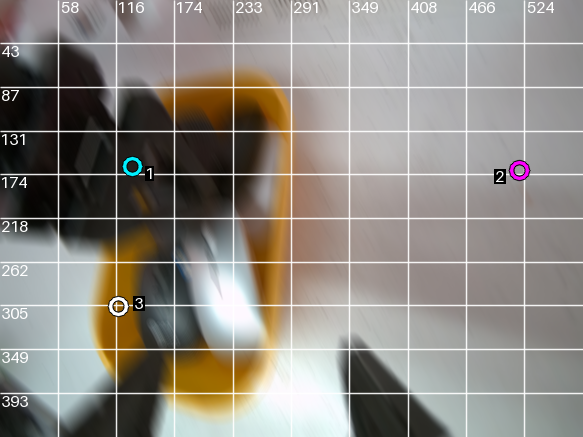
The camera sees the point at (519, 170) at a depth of 21.7 centimetres.
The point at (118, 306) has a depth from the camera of 21.1 centimetres.
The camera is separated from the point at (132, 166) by 9.9 centimetres.
